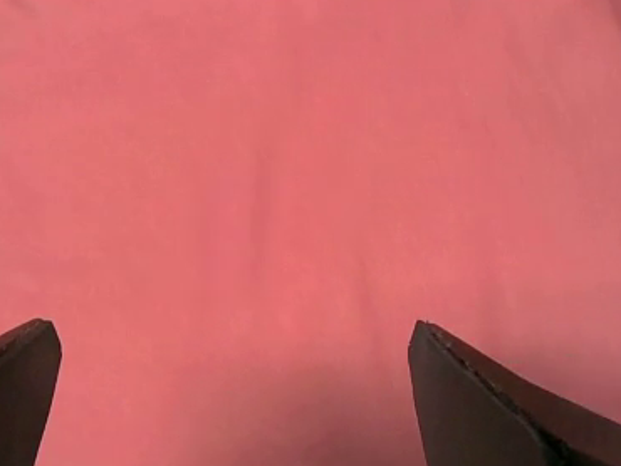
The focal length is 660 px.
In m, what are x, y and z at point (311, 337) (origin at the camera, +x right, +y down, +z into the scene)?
(0.000, 0.041, 0.258)

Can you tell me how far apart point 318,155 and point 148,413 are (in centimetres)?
12.8

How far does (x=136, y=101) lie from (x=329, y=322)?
0.124m

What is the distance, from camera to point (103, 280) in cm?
27.7

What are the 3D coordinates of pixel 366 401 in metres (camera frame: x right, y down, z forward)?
(0.021, 0.065, 0.252)

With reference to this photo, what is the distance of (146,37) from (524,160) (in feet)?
0.530

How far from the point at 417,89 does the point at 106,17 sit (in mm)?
137

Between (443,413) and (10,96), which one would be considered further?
(10,96)

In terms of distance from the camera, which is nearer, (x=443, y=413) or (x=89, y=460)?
(x=443, y=413)

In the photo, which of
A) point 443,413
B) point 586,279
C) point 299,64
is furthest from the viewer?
point 299,64

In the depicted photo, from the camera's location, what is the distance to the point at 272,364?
26.0cm

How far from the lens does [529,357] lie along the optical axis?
242 millimetres

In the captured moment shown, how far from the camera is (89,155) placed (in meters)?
0.282

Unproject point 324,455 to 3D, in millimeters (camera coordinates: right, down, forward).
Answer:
(5, 87, 254)

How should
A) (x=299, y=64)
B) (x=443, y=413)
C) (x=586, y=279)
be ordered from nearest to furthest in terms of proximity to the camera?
1. (x=443, y=413)
2. (x=586, y=279)
3. (x=299, y=64)

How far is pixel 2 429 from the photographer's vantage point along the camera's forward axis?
11.4cm

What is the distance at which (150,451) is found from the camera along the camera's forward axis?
0.268m

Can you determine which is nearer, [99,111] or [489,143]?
[489,143]

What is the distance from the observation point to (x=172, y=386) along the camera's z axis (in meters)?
0.268

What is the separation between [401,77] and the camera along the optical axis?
25.8 cm

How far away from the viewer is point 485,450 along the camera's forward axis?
0.340ft

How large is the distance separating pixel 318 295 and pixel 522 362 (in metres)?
0.079

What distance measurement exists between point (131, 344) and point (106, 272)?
0.033m
